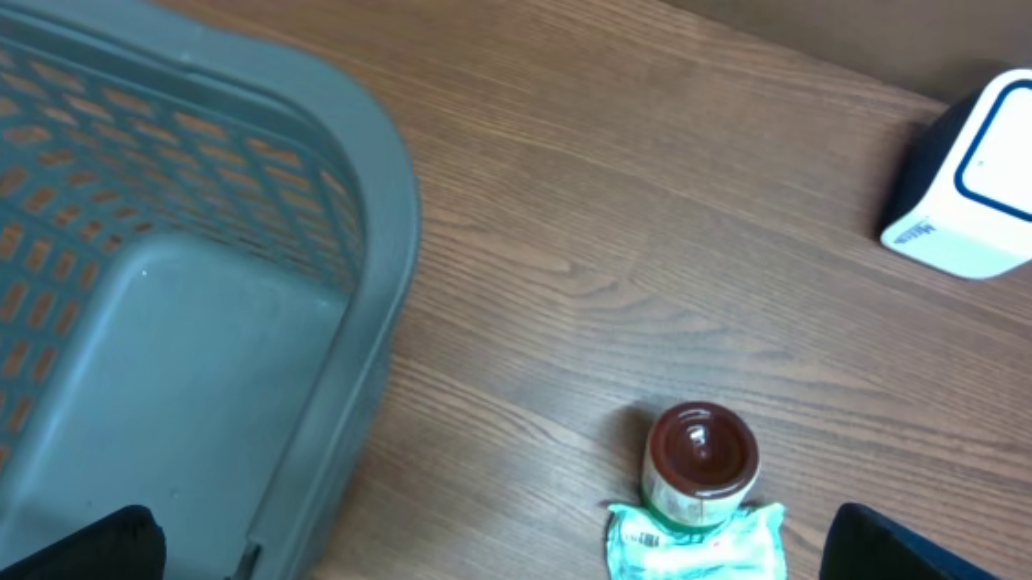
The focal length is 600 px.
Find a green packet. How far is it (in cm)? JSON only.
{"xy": [721, 564], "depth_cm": 40.8}
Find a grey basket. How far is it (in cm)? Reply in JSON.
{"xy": [152, 202], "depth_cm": 39.8}
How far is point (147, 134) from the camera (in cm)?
28.0
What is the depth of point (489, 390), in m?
0.462
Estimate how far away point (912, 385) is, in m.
0.457
